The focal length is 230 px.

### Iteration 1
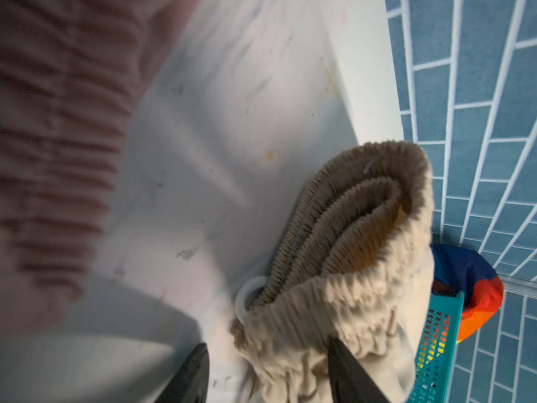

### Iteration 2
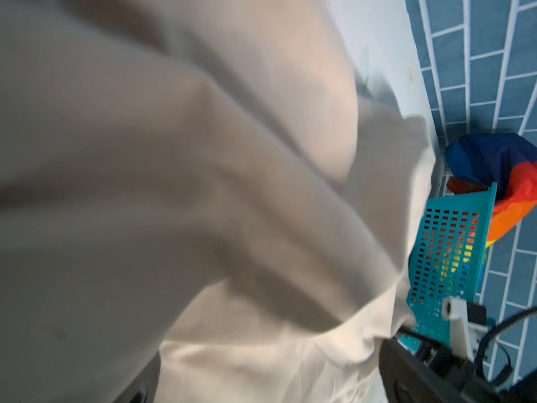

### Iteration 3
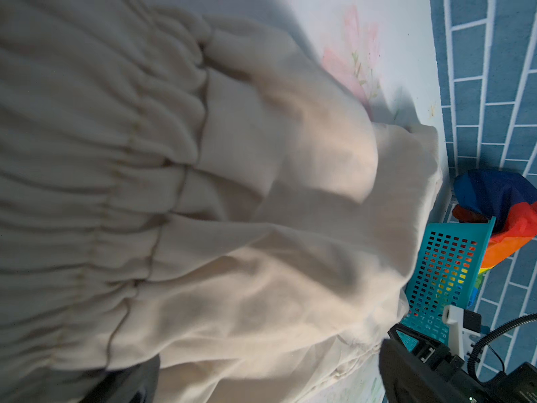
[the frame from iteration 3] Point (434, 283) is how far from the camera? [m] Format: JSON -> {"result_m": 0.466}
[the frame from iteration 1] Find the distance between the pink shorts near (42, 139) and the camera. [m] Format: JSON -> {"result_m": 0.054}
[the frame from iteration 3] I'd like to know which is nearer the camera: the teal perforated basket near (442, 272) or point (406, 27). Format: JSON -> {"result": "point (406, 27)"}
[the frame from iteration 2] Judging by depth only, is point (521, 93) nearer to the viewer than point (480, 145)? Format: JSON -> {"result": true}
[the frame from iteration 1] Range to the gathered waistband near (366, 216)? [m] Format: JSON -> {"result_m": 0.107}
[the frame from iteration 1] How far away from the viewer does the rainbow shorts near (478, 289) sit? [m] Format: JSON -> {"result_m": 0.459}
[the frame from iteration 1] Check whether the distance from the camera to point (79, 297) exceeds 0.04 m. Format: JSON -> {"result": true}
